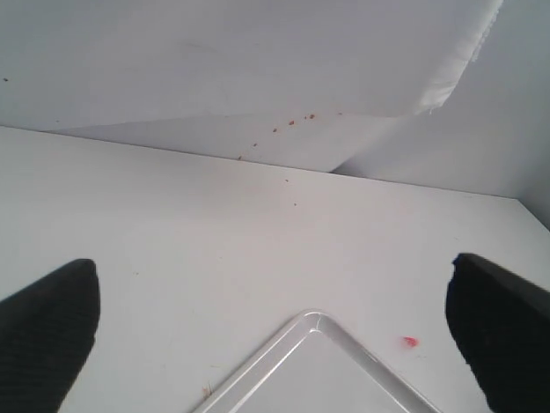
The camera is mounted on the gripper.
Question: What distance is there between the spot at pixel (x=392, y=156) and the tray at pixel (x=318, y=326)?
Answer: 14.7 inches.

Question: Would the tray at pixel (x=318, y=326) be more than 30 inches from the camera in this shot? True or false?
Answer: False.

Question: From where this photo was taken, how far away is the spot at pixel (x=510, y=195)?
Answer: 35.0 inches.

